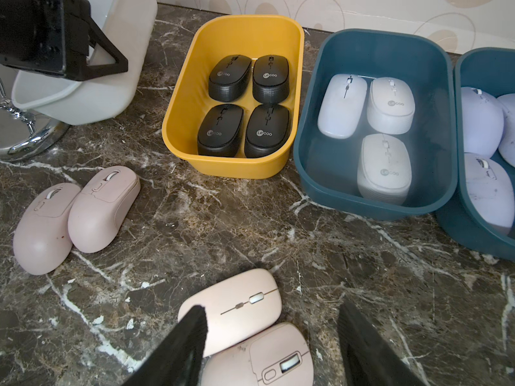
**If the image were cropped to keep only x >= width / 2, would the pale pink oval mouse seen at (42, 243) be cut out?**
yes

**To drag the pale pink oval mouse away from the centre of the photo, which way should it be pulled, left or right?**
left

